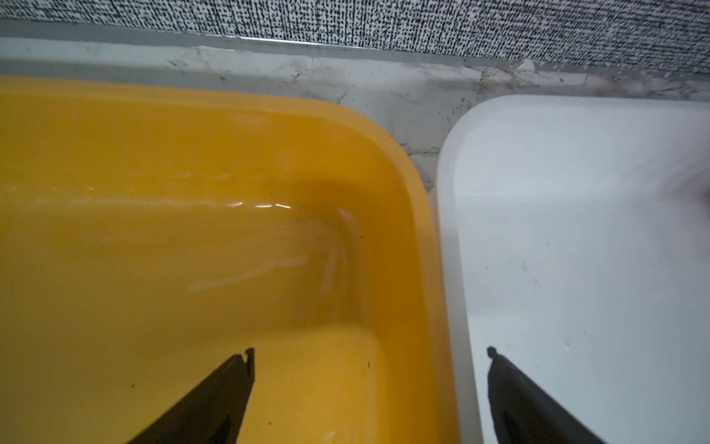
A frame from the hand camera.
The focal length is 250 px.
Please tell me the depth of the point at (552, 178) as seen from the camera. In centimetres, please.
The point at (552, 178) sits about 18.0 cm away.
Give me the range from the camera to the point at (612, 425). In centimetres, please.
That's 15.5 cm.
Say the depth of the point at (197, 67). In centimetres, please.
About 17.7 cm from the camera.
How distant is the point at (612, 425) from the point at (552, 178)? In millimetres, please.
Straight line: 153 mm.
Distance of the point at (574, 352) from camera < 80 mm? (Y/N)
N.
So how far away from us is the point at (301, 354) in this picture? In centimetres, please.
14.2 cm.
